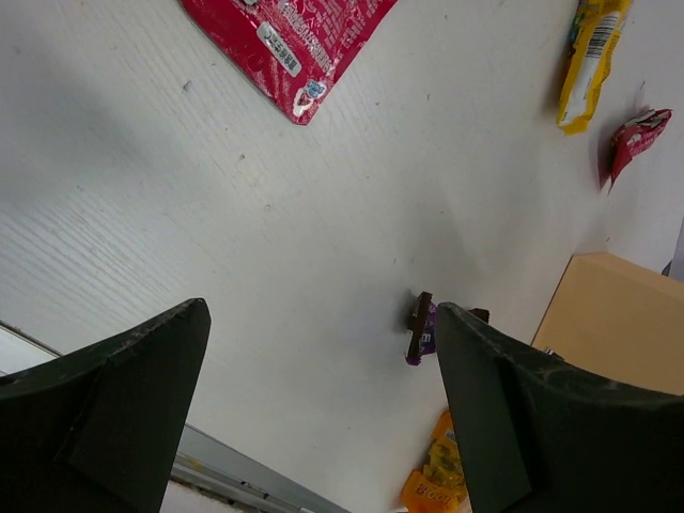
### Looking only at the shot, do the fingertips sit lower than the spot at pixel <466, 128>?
Yes.

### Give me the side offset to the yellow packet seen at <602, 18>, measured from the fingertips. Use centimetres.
The left-right offset of the yellow packet seen at <602, 18> with respect to the end effector is 20.5 cm to the right.

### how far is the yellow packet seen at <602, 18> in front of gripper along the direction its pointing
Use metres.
Along the gripper's pointing direction, the yellow packet seen at <602, 18> lies ahead of the fingertips by 0.259 m.

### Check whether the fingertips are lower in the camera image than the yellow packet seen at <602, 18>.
Yes.

